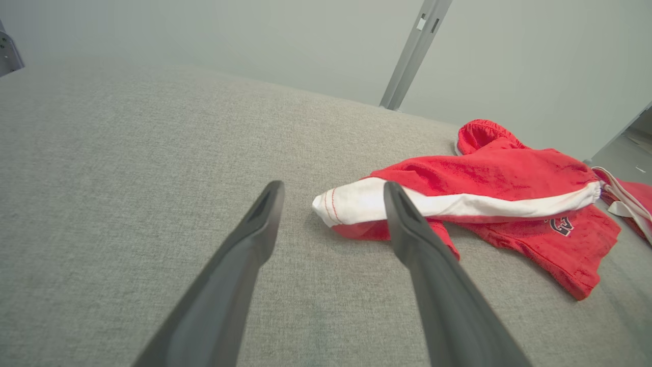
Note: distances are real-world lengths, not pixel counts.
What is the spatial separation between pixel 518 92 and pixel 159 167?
3.245ft

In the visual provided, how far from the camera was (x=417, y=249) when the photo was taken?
74 millimetres

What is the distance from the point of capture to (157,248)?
152 millimetres

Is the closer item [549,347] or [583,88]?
[549,347]

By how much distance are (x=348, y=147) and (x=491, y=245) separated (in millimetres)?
172

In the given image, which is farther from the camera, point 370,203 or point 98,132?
point 98,132

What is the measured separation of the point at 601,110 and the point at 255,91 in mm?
1230

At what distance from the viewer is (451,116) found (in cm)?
81.7

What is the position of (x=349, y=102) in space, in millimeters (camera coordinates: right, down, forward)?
(40, -120, 410)

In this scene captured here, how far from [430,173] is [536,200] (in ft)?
0.36

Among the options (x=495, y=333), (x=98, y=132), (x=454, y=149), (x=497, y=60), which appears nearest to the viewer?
(x=495, y=333)

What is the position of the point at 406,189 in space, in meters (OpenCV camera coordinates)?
(0.061, 0.011, 0.187)

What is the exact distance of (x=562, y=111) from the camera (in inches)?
33.21

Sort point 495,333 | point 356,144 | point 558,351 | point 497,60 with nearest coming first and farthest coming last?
1. point 495,333
2. point 558,351
3. point 356,144
4. point 497,60

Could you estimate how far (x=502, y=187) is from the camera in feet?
0.70

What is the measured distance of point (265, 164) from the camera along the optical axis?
229 mm

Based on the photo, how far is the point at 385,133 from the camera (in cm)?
33.8

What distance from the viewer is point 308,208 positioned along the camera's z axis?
0.20m

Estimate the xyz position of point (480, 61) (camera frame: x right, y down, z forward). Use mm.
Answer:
(448, -328, 703)

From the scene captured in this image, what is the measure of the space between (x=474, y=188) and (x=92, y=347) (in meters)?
0.27

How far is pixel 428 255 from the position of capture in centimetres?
7.1

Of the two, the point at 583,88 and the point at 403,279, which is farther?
the point at 583,88

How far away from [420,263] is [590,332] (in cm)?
25.5
